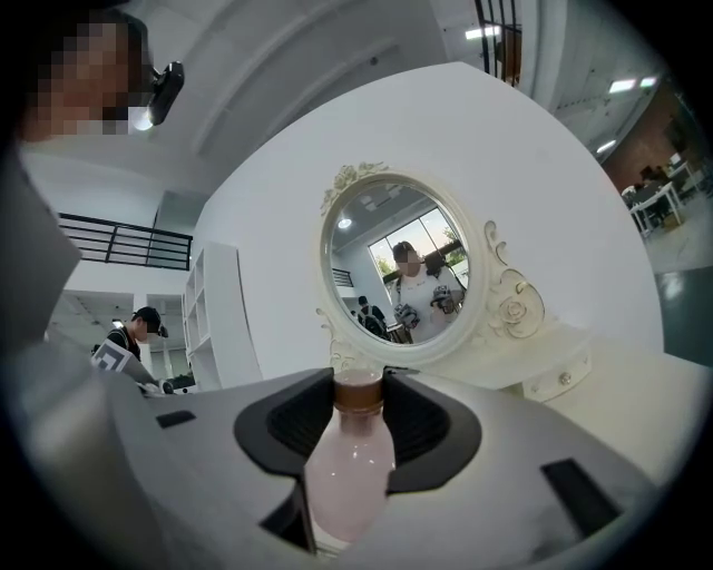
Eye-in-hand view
**Nearer to camera: the point at [257, 357], or the point at [305, 222]?**
the point at [305, 222]

**Find a brown cap and give the pixel. Write n/a for anything that's not in the picture.**
[360, 390]

**what is distance of the point at [464, 205] to the camera
No need to be exact. Write numbers in words.**
thirty-eight centimetres

